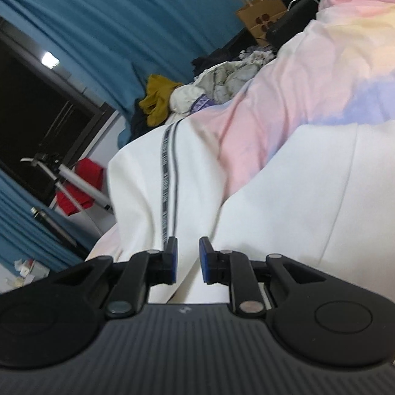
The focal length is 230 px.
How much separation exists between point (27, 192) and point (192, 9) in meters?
1.867

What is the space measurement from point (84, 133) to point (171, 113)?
0.896m

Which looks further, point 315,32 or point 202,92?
point 202,92

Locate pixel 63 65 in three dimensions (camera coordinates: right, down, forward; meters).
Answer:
(-0.807, -0.804, 1.029)

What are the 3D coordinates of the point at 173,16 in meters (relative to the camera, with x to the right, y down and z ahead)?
(-0.134, -1.133, 1.082)

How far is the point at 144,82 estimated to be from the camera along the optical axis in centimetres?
124.9

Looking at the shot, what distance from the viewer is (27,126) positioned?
55.38 inches

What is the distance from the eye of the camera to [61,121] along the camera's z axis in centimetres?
146.8

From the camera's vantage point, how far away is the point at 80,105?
144.3 centimetres

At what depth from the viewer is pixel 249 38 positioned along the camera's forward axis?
3.726ft

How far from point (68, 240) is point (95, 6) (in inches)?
59.09

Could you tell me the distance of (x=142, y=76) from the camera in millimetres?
1234

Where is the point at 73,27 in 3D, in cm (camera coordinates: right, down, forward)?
(-76.2, -106.1, 95.3)

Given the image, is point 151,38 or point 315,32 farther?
point 151,38

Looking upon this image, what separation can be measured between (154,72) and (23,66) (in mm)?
1151

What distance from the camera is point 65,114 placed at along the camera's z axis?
1.457 metres

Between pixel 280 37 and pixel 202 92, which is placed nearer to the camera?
pixel 280 37

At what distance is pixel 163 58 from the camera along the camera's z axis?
1.217m

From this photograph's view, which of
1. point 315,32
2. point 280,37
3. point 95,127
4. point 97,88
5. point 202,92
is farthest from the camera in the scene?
point 95,127

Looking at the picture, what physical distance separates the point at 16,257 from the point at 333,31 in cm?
244.6

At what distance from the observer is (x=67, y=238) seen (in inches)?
47.43

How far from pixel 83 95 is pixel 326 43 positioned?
1.662 metres

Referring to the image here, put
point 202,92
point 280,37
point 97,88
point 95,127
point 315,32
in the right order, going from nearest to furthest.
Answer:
point 315,32 < point 280,37 < point 202,92 < point 97,88 < point 95,127
